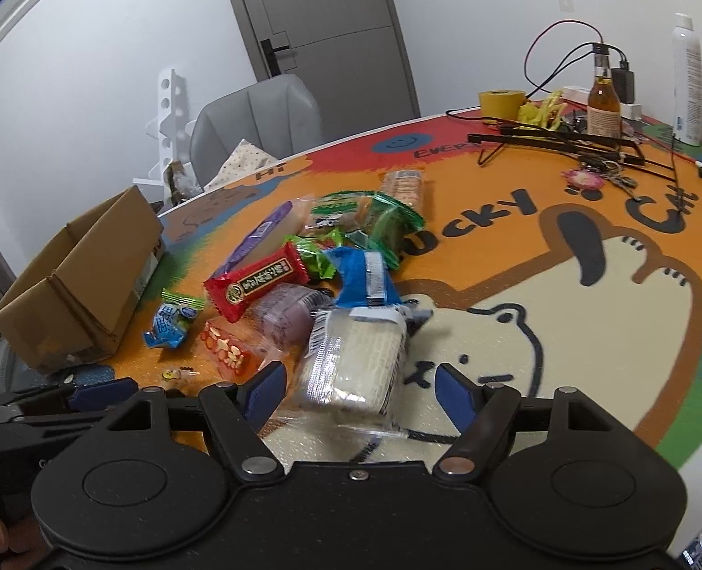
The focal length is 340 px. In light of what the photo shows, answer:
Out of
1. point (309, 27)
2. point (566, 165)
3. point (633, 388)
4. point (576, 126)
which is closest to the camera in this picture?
point (633, 388)

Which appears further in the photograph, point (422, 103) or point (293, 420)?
point (422, 103)

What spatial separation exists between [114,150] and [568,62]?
229.4 cm

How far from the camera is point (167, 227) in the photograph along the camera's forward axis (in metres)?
0.49

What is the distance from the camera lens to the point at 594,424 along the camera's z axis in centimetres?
6.6

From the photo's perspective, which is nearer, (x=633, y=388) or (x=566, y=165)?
(x=633, y=388)

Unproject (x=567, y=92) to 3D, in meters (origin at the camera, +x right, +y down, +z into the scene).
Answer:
(0.472, -0.427, 0.537)

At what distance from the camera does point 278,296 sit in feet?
0.69

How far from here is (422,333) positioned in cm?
19.2

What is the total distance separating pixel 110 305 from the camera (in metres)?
0.25

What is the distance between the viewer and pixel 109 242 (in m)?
0.28

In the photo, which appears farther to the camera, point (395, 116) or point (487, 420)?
point (395, 116)

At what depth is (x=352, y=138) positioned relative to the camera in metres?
0.57

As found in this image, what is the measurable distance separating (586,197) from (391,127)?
40.5 centimetres

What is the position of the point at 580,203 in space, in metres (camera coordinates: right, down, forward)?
(0.208, -0.075, 0.248)

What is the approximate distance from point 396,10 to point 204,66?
115.2 cm

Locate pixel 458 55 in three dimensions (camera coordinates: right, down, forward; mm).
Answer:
(455, -993, 1153)

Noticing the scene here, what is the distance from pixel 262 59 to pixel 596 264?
6.478ft

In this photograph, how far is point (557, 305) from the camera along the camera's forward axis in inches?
6.94

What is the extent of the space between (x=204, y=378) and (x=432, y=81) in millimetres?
1815

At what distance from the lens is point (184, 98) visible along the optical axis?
1.57 m

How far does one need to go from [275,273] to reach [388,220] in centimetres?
8.8

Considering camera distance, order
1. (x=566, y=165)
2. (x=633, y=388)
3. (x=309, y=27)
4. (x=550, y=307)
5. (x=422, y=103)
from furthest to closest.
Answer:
(x=422, y=103) → (x=309, y=27) → (x=566, y=165) → (x=550, y=307) → (x=633, y=388)
